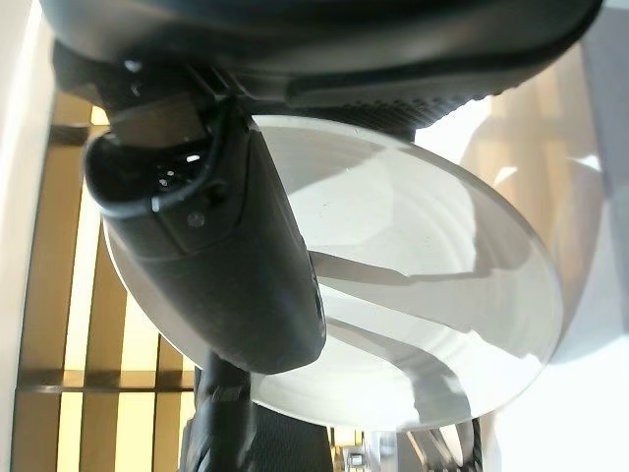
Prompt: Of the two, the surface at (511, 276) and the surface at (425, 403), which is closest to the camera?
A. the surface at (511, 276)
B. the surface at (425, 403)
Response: A

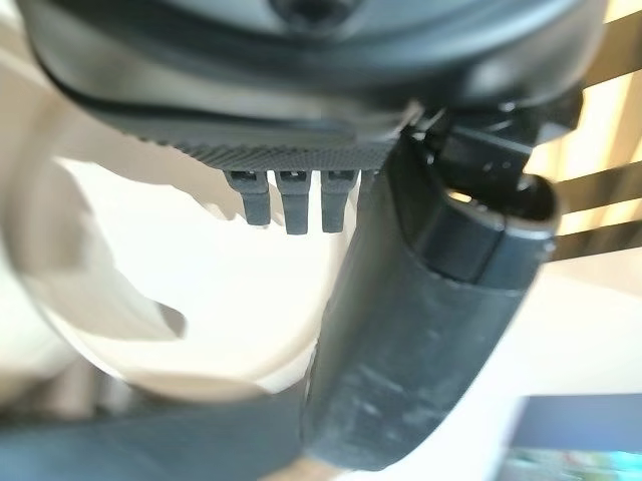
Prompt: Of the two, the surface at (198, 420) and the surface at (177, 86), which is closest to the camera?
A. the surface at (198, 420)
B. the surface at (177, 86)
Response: B

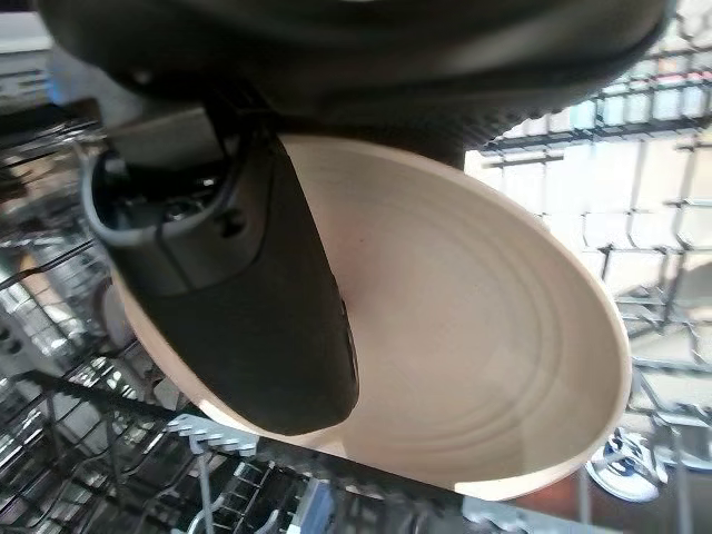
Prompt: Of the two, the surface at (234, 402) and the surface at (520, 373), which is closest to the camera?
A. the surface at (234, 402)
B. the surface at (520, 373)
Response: A

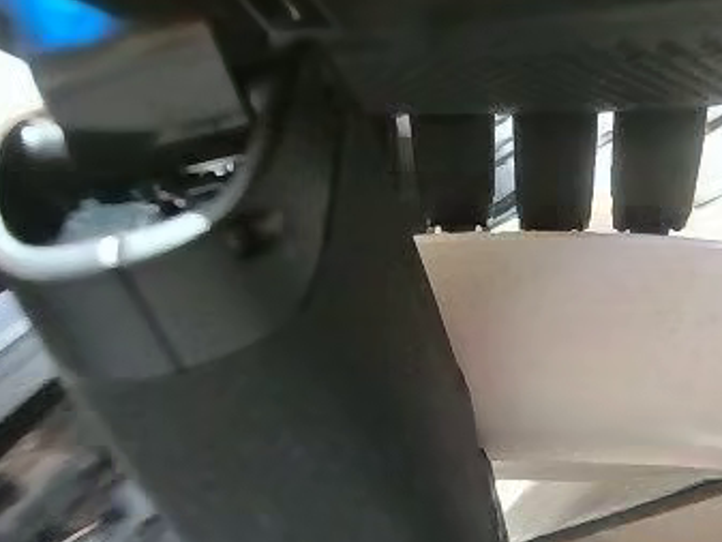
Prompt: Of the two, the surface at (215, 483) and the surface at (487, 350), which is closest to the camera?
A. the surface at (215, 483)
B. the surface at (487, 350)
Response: A

